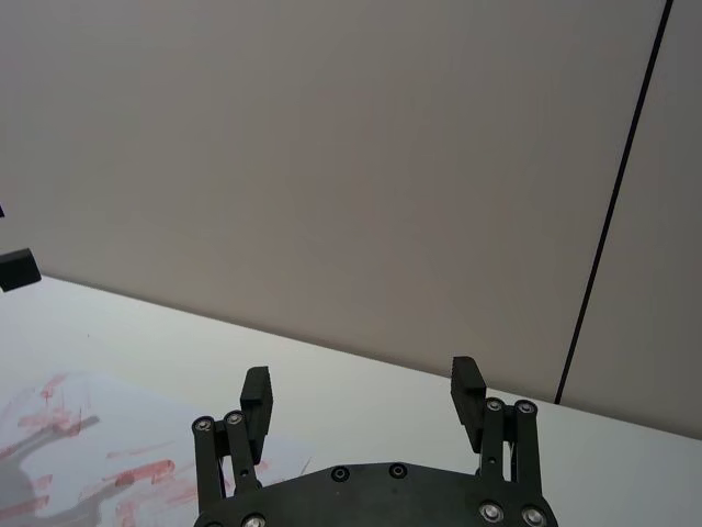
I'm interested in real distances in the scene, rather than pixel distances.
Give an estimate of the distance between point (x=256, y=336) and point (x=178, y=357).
It's about 8.8 centimeters.

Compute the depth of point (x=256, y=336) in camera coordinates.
Estimated at 51.0 centimeters.

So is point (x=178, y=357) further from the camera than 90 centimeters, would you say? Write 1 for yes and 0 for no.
0

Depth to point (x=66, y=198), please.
Maybe 57.0 centimeters.

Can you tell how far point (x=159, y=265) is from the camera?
The depth is 55.6 centimeters.

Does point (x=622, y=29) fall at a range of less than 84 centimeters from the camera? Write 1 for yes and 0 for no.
1

